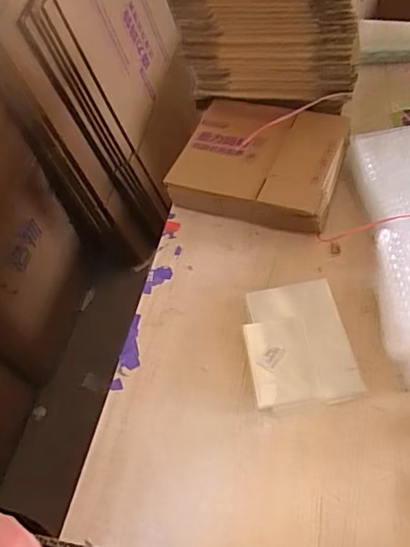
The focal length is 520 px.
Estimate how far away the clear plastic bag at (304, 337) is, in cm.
62.9
